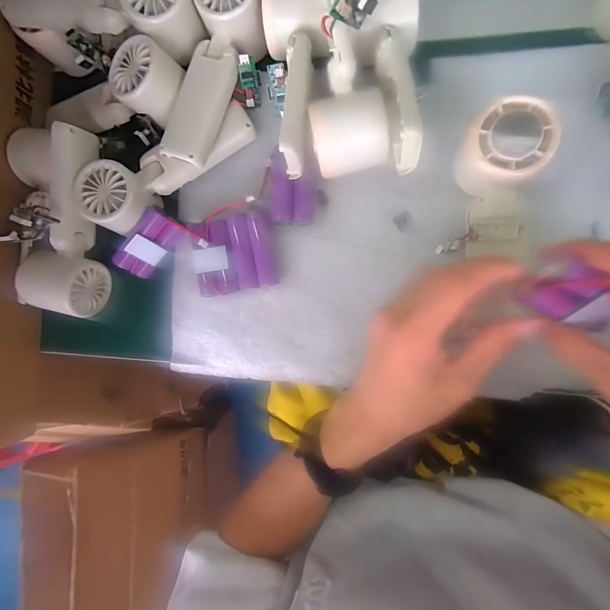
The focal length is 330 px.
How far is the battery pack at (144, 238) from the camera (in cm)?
30.8
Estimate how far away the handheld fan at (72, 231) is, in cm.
30.6
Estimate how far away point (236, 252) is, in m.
0.283
